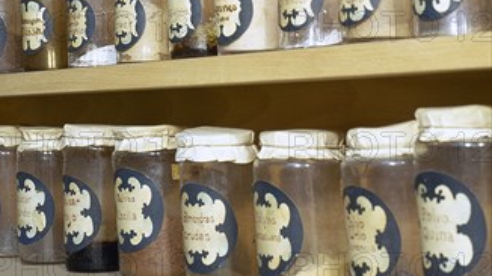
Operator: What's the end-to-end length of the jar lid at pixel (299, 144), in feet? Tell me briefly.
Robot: Probably 0.2 feet.
